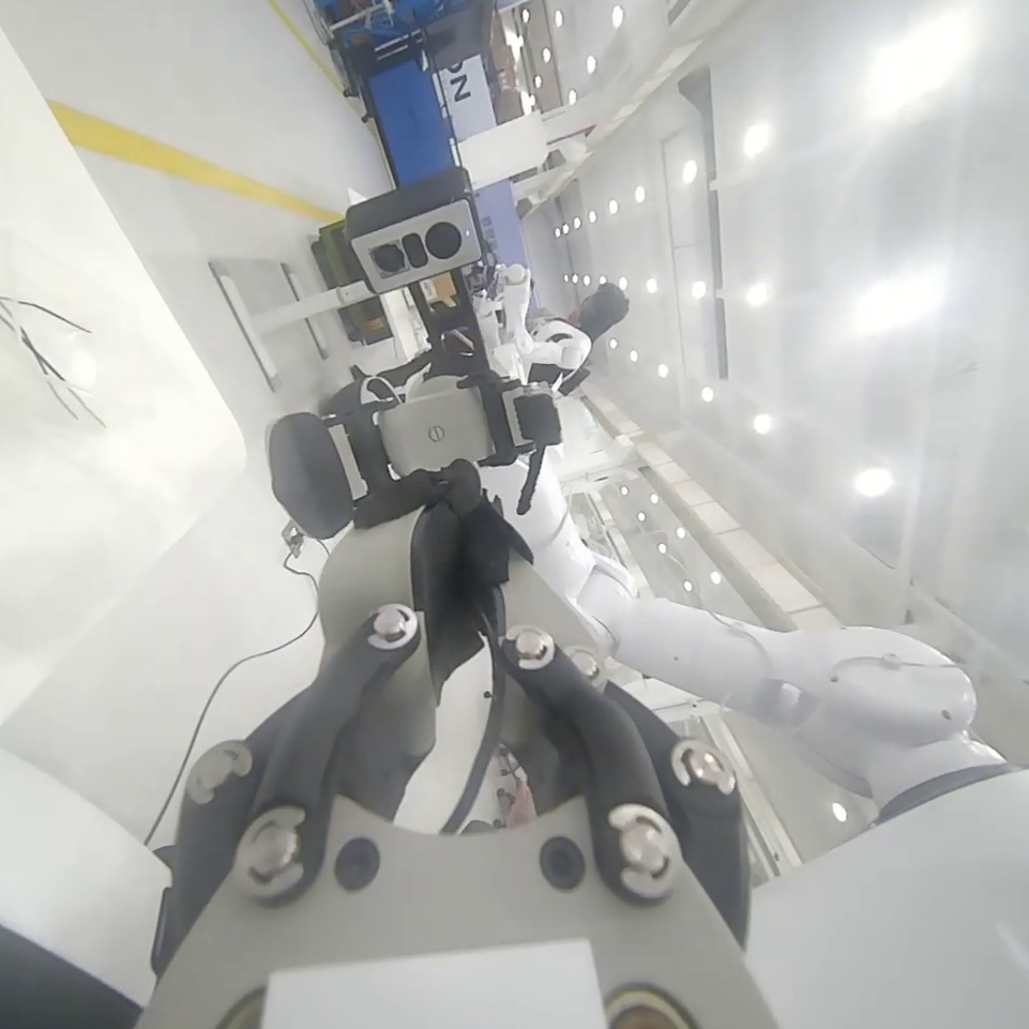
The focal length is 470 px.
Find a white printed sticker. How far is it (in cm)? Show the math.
Pixel: (424, 1015)
Endpoints: (260, 1015), (604, 1015)
Size in pixels = 604 - 260 = 344 px
Real size ≈ 3.3 cm
Depth = focal length · real size / size in pixels = 470 · 3.3 / 344 = 4.5 cm
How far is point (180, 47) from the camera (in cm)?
202.4
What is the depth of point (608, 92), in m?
5.616
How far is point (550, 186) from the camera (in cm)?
643.4
